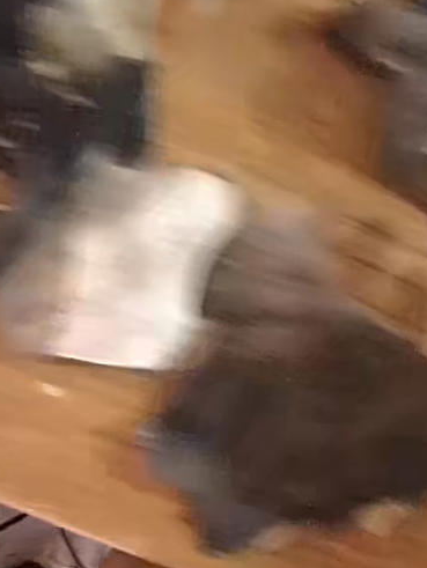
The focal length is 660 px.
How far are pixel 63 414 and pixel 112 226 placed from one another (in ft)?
0.332

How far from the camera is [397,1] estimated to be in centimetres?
38.2

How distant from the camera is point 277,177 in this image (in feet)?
1.261

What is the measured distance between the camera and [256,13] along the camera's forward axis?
0.393m

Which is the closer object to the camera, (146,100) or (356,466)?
(356,466)

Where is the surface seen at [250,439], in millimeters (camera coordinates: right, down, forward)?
(19, 81, 332)

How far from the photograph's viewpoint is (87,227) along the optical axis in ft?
1.073

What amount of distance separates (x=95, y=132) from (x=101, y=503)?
0.625ft

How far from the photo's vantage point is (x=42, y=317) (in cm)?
33.7

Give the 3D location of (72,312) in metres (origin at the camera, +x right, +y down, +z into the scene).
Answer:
(-0.066, 0.017, 0.335)

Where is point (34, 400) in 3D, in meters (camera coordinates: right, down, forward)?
(-0.090, 0.062, 0.349)

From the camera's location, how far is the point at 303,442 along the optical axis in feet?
1.080

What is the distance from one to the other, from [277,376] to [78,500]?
0.405ft

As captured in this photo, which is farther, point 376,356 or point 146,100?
point 146,100

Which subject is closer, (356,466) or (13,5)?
(356,466)

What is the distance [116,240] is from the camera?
0.326m

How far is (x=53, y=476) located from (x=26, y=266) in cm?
10.7

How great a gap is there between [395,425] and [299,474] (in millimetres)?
58

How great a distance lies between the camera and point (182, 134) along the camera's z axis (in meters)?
0.385

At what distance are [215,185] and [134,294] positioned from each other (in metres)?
0.066

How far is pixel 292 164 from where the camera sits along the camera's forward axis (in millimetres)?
385
